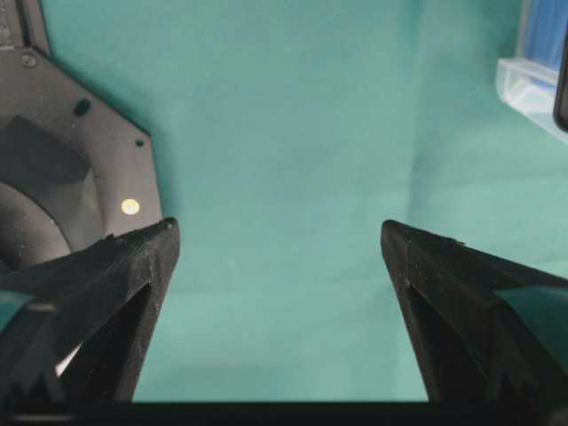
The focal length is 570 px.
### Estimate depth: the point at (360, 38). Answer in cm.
35.9 centimetres

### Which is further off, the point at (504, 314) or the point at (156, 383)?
the point at (156, 383)

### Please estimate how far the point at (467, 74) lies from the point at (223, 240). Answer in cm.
20.5 centimetres

